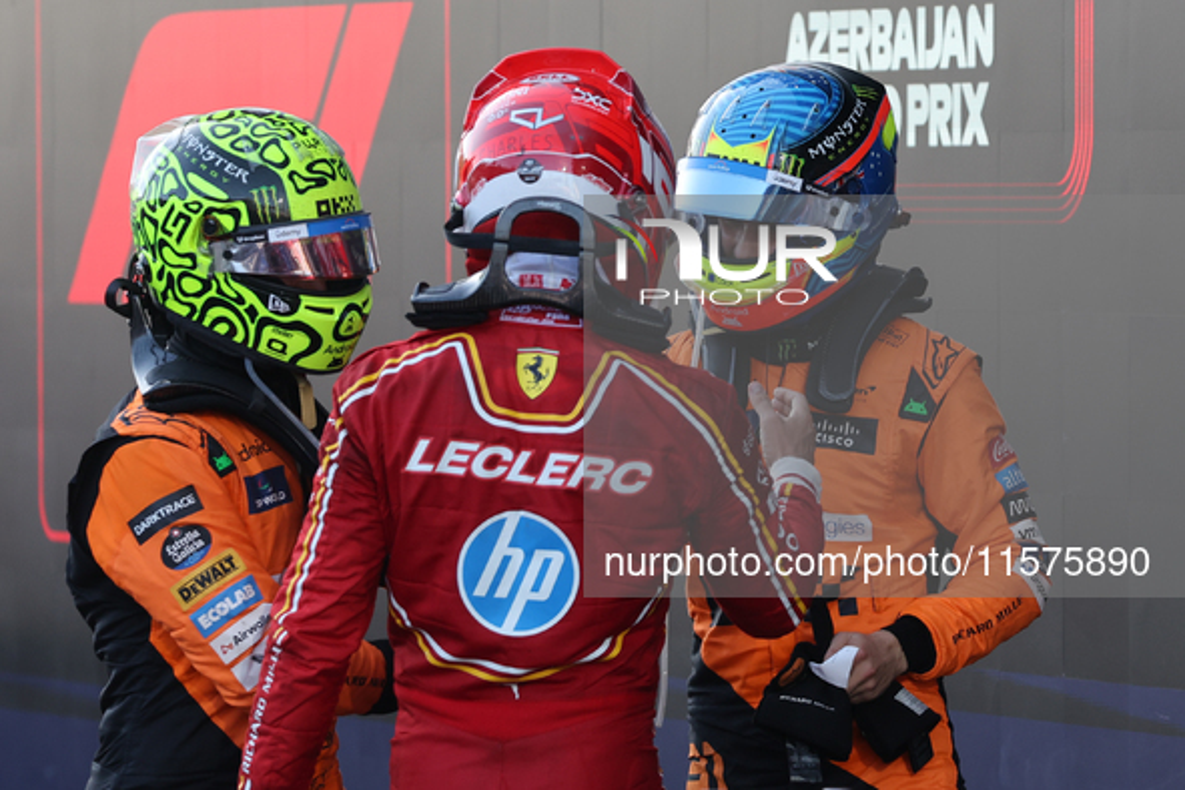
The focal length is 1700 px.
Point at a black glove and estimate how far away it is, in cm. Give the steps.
Pixel: (809, 706)
Endpoints: (782, 670), (845, 758)
Size in pixels = sqrt((845 - 782)^2 + (758 - 670)^2) = 108 px
Real size ≈ 10.7 cm
Distance = focal length * real size / size in pixels = 1700 * 10.7 / 108 = 168.4 cm
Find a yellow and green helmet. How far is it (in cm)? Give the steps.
Pixel: (255, 235)
Endpoints: (167, 123), (347, 359)
Size in pixels = sqrt((347 - 167)^2 + (359 - 123)^2) = 297 px
Real size ≈ 32.7 cm
Distance = focal length * real size / size in pixels = 1700 * 32.7 / 297 = 187.2 cm
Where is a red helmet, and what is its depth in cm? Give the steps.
Pixel: (564, 157)
Endpoints: (470, 99), (664, 231)
Size in pixels = sqrt((664 - 470)^2 + (231 - 99)^2) = 235 px
Real size ≈ 22.1 cm
Distance = focal length * real size / size in pixels = 1700 * 22.1 / 235 = 159.9 cm
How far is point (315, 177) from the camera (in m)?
1.89
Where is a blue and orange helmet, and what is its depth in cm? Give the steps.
Pixel: (791, 181)
Endpoints: (748, 329), (827, 65)
Size in pixels = sqrt((827 - 748)^2 + (329 - 65)^2) = 276 px
Real size ≈ 29.6 cm
Distance = focal length * real size / size in pixels = 1700 * 29.6 / 276 = 182.3 cm
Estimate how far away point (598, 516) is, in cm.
149.4
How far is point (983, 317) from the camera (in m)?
2.48
